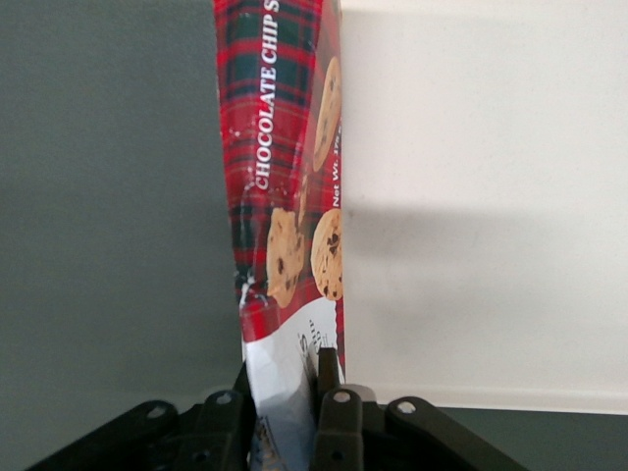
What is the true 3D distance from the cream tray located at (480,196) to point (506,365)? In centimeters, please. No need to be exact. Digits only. 12
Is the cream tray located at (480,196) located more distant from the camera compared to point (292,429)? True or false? true
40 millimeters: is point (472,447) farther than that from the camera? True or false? true
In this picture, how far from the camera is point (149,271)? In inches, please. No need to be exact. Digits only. 10
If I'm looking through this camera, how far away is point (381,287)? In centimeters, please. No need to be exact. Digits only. 24
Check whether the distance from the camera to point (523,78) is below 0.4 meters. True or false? true
